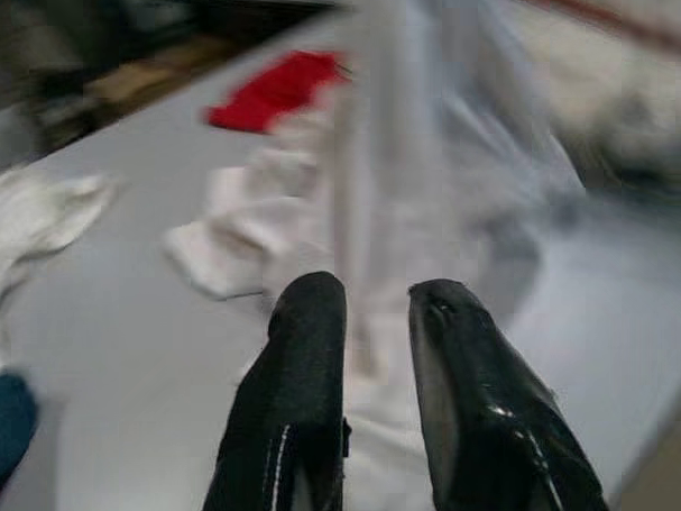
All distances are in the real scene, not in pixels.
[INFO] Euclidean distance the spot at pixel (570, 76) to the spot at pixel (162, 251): 0.349 metres.
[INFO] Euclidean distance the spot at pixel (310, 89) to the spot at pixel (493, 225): 0.313 metres.
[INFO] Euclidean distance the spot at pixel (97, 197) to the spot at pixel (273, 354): 0.462 metres.
